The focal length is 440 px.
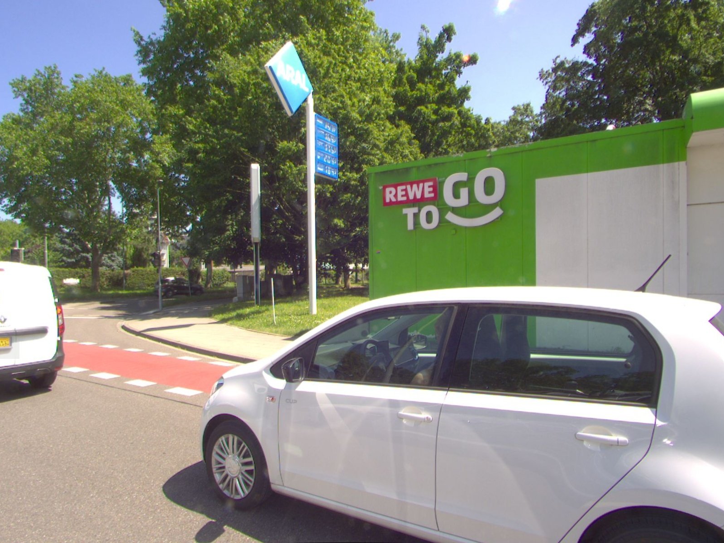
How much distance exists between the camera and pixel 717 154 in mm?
7378

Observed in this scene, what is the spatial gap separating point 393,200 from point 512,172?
2509 millimetres

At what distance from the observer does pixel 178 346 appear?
10339mm

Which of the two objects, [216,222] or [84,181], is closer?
[216,222]

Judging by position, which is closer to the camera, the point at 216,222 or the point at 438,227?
the point at 438,227

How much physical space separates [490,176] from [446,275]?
6.80 ft

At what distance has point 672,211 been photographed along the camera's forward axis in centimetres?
750

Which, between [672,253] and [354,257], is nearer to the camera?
[672,253]

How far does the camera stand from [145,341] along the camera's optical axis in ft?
36.9

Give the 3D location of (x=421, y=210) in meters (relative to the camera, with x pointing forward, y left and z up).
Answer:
(9.67, -1.28, 1.26)

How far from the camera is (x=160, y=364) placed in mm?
8220

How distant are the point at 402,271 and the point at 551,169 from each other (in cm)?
352

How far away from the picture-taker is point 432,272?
9.57 meters

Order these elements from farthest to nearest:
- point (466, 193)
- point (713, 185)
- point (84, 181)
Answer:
point (84, 181)
point (466, 193)
point (713, 185)

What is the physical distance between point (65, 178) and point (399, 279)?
1487 inches

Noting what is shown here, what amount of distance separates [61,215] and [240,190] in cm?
2236

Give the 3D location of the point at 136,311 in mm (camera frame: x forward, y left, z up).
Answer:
(22675, 11715, -2032)

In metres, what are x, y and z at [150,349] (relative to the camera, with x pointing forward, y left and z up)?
(9.96, 4.83, -1.71)

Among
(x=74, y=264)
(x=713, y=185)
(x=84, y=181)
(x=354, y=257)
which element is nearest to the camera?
(x=713, y=185)

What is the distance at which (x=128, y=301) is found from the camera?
30.5m

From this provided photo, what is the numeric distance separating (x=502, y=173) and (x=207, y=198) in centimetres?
1706

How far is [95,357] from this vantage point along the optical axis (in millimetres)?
8733

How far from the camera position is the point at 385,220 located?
1014 centimetres
